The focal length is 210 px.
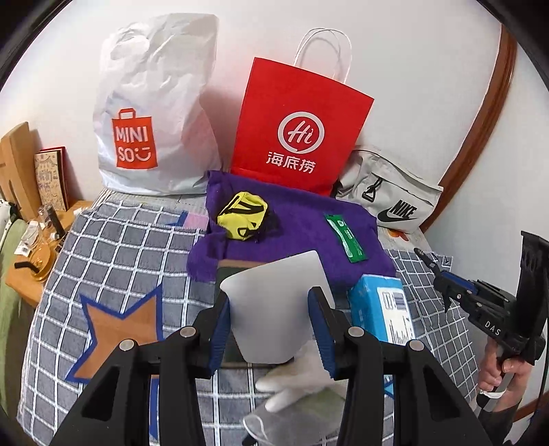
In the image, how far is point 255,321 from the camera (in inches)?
4.24

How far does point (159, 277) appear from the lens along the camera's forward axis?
26.3cm

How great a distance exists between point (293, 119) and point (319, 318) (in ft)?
1.113

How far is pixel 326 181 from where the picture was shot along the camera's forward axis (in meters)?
0.428

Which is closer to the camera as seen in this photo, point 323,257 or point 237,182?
point 323,257

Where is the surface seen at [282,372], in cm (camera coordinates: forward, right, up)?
(19.1, 1.2, -14.1)

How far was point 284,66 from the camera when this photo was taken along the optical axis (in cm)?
25.4

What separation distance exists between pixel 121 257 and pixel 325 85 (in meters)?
0.426

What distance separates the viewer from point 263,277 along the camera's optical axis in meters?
0.111

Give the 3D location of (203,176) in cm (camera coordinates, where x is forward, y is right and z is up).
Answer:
(36.2, -12.3, 11.3)

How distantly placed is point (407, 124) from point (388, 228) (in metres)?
0.306

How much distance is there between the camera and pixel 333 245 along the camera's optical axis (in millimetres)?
396

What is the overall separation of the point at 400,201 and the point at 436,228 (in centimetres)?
36.9

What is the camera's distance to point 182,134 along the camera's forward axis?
25.4 cm

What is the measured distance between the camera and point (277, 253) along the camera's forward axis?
345 millimetres

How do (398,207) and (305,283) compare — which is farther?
(398,207)

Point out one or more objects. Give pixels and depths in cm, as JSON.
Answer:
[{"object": "bed", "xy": [130, 246], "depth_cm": 27.6}, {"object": "white plastic bag", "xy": [154, 102], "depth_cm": 20.9}, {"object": "red paper bag", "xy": [299, 126], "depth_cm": 33.7}, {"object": "white sponge block", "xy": [280, 305], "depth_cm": 11.1}]

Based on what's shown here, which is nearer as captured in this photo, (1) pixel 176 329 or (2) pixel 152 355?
(2) pixel 152 355
